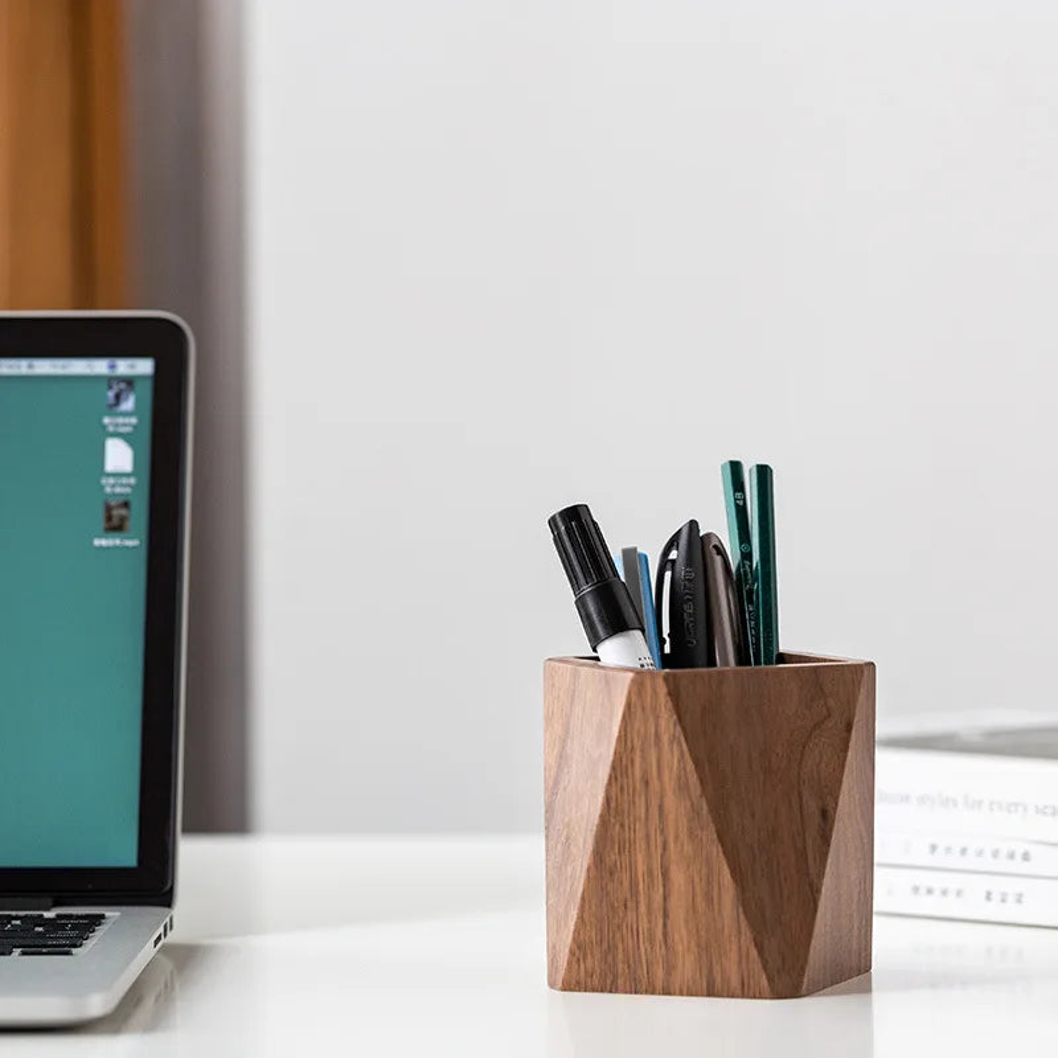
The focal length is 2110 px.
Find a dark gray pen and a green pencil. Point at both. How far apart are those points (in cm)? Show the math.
Dark gray pen: pixel (722, 606), depth ≈ 61.4 cm
Green pencil: pixel (763, 561), depth ≈ 62.0 cm
Offset across the image ≈ 1.8 cm
Depth offset = 62.0 - 61.4 = 0.6 cm
Straight-line distance = sqrt(offset across the image^2 + depth offset^2) = sqrt(1.8^2 + 0.6^2) = 1.9 cm
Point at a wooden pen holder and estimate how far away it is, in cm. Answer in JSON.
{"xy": [708, 828], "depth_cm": 58.6}
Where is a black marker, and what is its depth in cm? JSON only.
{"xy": [599, 590], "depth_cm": 61.5}
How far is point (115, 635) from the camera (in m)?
0.681
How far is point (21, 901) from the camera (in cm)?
66.3
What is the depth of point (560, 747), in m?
0.614
